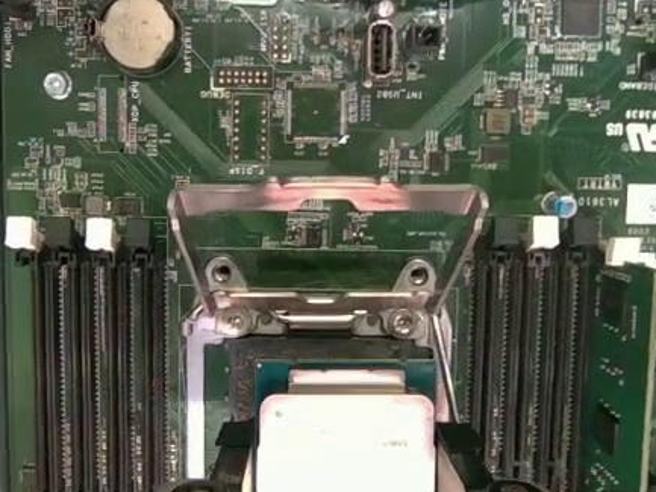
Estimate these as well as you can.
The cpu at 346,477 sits 143 millimetres from the camera.
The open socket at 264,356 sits 151 millimetres from the camera.
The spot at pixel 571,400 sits 179 millimetres from the camera.
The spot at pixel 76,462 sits 177 millimetres from the camera.
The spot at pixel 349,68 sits 168 millimetres from the camera.
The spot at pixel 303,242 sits 173 millimetres from the camera.
